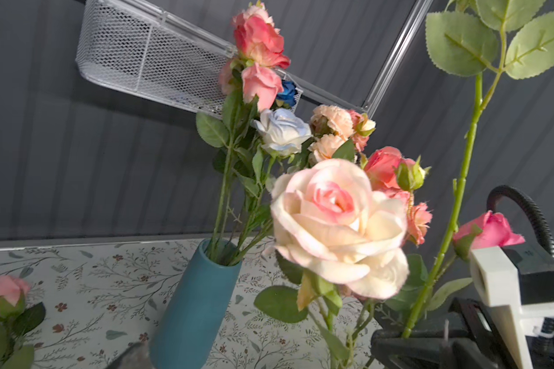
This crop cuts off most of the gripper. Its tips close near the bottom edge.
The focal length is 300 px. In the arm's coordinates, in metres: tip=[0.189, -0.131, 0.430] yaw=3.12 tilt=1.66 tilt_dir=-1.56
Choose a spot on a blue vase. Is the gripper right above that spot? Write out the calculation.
Blue vase: pixel (191, 320)
Spot straight below the gripper: below the picture
Error right in the picture ≈ -0.036 m
Error up in the picture ≈ 0.286 m
Picture right, in the arm's axes = (cos(yaw), sin(yaw)) = (cos(3.12), sin(3.12)) = (-1.000, 0.022)
Picture up, in the arm's axes = (-sin(yaw), cos(yaw)) = (-0.022, -1.000)
Move = error right × picture right + error up × picture up = -0.036 × (-1.000, 0.022) + 0.286 × (-0.022, -1.000) = (0.030, -0.287) m
New position = tip + move = (0.189, -0.131) + (0.030, -0.287) = (0.219, -0.418) m
Distance to move = √(0.030² + (-0.287)²) = 0.289 m
Lined up (within 0.02 m)? 0.289 ≥ 0.02, so no
